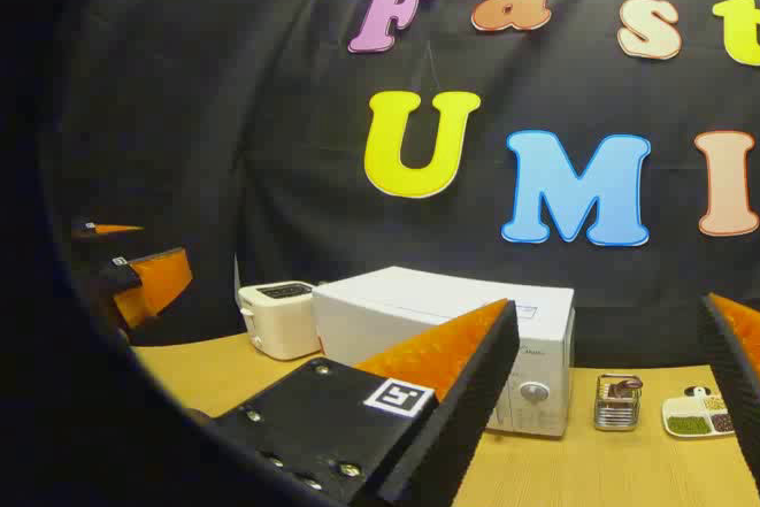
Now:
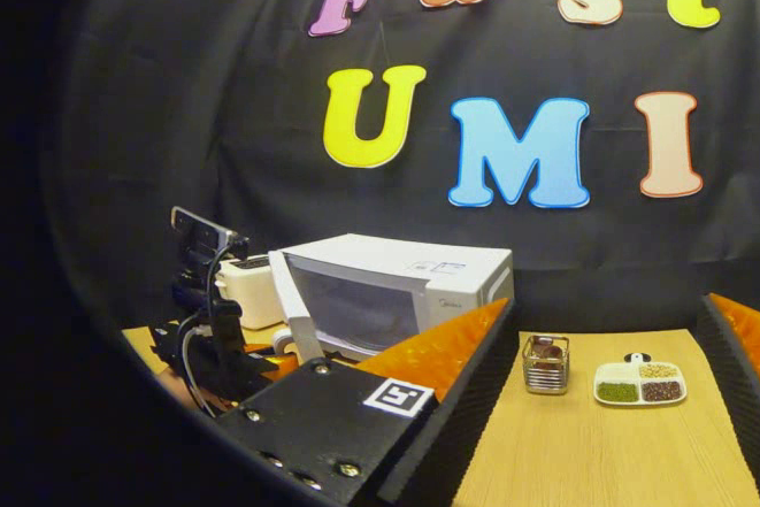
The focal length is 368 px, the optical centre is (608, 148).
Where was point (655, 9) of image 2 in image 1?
[713, 45]
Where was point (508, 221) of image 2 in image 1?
[565, 258]
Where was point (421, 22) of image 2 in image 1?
[473, 46]
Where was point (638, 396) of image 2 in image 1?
[710, 428]
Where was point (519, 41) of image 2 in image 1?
[577, 73]
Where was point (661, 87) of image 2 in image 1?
[720, 126]
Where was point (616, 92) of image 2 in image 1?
[676, 129]
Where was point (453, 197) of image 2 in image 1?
[507, 232]
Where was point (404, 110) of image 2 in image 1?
[456, 140]
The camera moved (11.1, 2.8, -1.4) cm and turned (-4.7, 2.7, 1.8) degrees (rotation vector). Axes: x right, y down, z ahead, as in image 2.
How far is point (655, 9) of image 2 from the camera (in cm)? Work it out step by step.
Same point in image 1: (713, 45)
Lens distortion: too large to triangulate
Depth ≈ 100.5 cm
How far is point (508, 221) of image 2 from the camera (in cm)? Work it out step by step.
Same point in image 1: (565, 258)
Lens distortion: too large to triangulate
Depth ≈ 85.9 cm
